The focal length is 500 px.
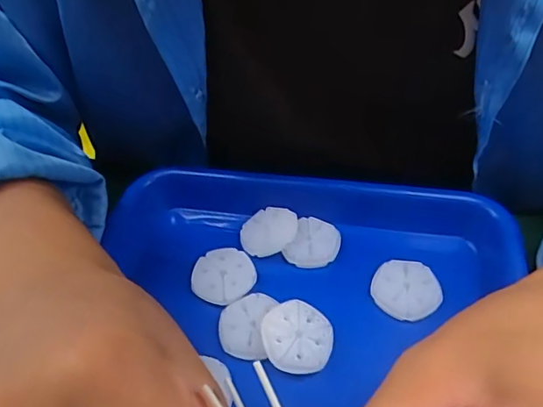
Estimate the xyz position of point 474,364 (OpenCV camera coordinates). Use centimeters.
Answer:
(6.3, 5.0, 15.6)

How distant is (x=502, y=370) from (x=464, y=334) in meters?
0.019

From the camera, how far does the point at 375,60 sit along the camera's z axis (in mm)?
495

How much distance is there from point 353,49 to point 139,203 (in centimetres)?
27.5

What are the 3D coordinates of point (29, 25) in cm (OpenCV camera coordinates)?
(-13.8, -10.1, 28.5)

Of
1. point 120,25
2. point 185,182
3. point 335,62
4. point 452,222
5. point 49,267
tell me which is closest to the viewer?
point 49,267

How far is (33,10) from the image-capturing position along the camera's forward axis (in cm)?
27.7

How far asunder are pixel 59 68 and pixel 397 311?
0.245m

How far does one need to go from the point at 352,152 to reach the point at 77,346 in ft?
1.341

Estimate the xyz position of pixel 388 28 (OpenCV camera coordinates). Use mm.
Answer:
(113, -170, 486)

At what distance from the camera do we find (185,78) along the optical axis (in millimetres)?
291

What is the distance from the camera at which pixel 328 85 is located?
0.502 meters

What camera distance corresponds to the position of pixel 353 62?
0.496 metres

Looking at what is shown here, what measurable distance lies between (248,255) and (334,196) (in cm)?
8.6

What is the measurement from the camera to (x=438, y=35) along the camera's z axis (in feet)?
1.568

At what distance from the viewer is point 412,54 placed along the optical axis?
48.7cm

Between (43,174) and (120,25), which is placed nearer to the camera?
(43,174)

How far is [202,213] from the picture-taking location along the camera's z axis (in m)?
0.358

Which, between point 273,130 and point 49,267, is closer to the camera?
point 49,267

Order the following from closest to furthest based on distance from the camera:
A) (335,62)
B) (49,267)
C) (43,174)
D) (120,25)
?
(49,267) < (43,174) < (120,25) < (335,62)

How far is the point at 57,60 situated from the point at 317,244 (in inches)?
7.59

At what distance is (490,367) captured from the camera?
0.153m

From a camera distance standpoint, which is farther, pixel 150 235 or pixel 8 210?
pixel 150 235
